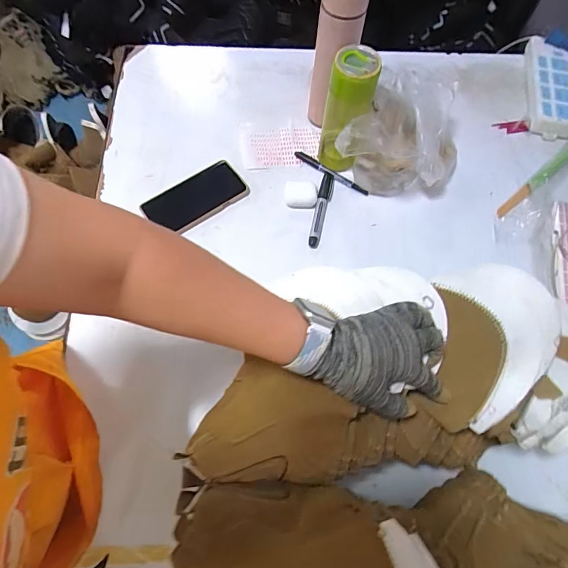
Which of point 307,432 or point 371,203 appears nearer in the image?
point 307,432

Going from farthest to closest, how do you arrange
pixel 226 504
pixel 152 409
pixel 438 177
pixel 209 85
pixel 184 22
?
pixel 184 22
pixel 209 85
pixel 438 177
pixel 152 409
pixel 226 504

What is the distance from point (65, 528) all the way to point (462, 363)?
461 millimetres

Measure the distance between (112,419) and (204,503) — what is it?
241mm

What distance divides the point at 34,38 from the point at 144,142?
1505 mm

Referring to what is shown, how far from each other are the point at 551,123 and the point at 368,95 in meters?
0.425

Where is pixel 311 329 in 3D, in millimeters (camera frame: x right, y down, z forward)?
(26, 43, 377)

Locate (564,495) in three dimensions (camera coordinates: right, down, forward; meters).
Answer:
(0.354, 0.267, 0.499)

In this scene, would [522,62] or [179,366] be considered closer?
[179,366]

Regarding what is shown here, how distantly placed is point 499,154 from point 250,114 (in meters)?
0.462

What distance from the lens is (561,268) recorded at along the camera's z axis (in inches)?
24.55

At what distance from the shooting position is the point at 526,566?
368 mm

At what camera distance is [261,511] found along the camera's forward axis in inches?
14.78

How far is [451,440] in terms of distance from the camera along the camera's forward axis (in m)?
0.449

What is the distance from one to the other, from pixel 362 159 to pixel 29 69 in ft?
6.061

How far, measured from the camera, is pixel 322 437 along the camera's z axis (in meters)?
0.402

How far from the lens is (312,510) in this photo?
14.90 inches

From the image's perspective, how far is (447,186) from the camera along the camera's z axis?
26.76 inches

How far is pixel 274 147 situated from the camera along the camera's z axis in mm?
698

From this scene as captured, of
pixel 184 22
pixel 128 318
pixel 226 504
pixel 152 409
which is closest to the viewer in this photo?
pixel 128 318

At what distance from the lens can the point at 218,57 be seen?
2.579ft

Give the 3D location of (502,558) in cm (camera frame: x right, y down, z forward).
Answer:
(20.4, 25.7, 37.0)

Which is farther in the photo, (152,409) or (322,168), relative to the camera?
(322,168)
